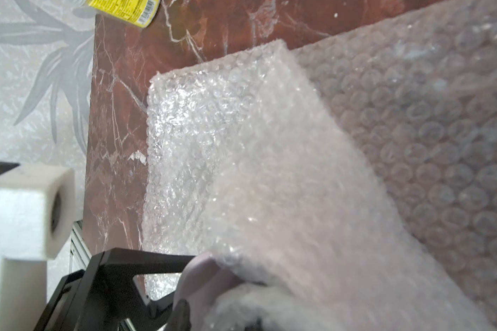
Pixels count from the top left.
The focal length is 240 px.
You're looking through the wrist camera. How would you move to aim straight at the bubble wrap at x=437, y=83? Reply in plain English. I'd say 10.6 centimetres to the right and 7.3 centimetres up.
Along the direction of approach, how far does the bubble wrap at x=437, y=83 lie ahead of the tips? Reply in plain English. Still 5.8 centimetres.
